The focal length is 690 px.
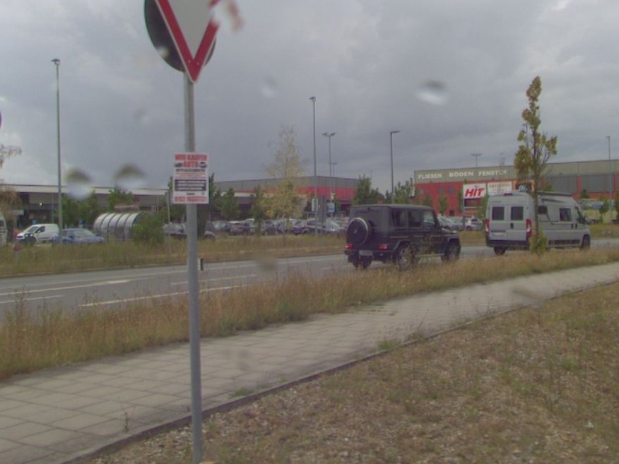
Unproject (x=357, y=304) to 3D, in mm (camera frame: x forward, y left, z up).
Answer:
(11654, -797, -1160)

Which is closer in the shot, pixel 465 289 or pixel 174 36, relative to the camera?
pixel 174 36

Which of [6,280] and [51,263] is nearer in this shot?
[6,280]

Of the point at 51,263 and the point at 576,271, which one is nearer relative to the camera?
the point at 576,271

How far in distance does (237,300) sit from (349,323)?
2.52 m

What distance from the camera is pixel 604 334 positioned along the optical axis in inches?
340

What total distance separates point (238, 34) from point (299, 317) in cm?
637

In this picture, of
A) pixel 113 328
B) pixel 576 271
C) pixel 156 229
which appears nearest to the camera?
pixel 113 328

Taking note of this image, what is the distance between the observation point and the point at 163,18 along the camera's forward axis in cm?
382

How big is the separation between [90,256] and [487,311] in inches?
761

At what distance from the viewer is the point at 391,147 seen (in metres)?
46.0

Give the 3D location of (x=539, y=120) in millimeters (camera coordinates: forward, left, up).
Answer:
(21207, -7094, 3323)

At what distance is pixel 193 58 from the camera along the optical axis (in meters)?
4.17

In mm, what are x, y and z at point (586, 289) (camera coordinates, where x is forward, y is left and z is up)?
(12668, -5050, -996)

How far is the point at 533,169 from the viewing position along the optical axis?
21.8 m

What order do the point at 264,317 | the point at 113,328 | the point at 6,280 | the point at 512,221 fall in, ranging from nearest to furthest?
the point at 113,328
the point at 264,317
the point at 6,280
the point at 512,221

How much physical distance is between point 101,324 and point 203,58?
6.49m

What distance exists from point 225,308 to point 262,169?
106ft

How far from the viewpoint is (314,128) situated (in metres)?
52.0

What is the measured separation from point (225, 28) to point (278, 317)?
21.1ft

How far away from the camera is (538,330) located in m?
8.21

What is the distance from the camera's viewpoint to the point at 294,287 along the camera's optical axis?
12.6 meters

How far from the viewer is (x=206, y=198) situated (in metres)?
44.5
